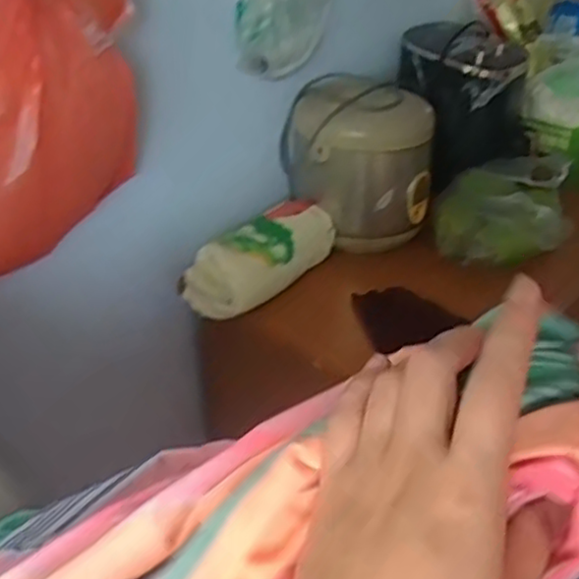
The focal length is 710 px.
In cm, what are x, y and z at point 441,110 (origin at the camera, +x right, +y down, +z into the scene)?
(33.0, -38.6, 152.1)

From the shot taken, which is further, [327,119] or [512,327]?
[327,119]

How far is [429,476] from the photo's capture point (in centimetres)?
22.7

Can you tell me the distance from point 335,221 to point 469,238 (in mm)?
265

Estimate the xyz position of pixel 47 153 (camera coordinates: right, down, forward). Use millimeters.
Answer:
(-298, -169, 940)

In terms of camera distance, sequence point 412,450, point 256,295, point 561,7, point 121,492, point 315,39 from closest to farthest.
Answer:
1. point 412,450
2. point 121,492
3. point 256,295
4. point 315,39
5. point 561,7

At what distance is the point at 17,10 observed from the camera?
0.830 metres

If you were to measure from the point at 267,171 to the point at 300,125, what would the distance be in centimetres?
12.0

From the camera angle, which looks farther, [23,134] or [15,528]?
[23,134]

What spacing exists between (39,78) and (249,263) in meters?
0.450

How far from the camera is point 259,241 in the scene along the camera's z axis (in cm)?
125.2

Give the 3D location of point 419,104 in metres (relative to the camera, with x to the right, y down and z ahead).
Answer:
(0.247, -0.351, 1.342)

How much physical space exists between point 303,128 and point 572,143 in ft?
2.452

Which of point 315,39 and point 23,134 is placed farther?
point 315,39

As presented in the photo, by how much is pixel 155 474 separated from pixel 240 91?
37.45 inches

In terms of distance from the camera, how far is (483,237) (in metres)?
1.350

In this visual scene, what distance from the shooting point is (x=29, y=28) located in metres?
0.852

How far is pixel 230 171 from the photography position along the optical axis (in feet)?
4.605

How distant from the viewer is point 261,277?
1225 millimetres

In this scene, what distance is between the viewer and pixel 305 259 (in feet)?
4.245

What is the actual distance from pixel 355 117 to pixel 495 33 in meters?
0.685

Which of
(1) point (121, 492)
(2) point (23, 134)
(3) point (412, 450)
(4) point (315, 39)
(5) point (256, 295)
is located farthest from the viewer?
(4) point (315, 39)

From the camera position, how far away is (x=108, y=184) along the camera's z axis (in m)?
1.074
